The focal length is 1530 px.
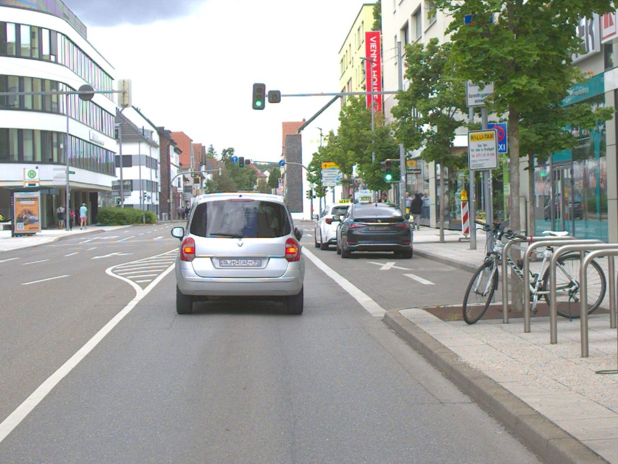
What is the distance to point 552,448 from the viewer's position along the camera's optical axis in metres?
8.90

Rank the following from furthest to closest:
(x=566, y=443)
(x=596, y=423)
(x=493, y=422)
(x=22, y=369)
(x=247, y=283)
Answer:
(x=247, y=283) > (x=22, y=369) > (x=493, y=422) > (x=596, y=423) > (x=566, y=443)

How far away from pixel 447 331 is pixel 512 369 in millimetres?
3555

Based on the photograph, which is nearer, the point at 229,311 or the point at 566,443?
the point at 566,443

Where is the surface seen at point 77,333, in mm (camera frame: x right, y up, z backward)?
(-2567, -1119, -16961)

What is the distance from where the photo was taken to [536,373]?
12.2 metres

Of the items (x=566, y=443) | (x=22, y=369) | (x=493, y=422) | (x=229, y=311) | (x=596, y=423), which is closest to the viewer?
(x=566, y=443)

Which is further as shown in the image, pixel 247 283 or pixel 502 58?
pixel 247 283

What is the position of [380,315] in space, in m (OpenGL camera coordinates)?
(0.92, -1.08, -19.95)

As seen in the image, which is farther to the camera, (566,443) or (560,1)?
(560,1)

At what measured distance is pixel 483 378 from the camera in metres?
12.1

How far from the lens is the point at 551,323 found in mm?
16669

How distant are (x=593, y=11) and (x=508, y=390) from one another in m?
7.22

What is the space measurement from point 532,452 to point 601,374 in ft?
9.45

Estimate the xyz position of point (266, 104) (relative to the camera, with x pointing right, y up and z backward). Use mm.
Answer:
(-1650, 4942, -59891)

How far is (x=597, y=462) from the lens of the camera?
8.23 m

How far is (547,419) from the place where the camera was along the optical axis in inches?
384

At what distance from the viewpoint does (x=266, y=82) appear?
59767 mm

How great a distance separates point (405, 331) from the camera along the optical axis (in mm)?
17482

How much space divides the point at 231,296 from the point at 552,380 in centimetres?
762

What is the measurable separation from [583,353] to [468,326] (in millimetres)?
3070

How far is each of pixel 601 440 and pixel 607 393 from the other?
2014 mm

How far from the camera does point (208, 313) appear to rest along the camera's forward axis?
20055 millimetres
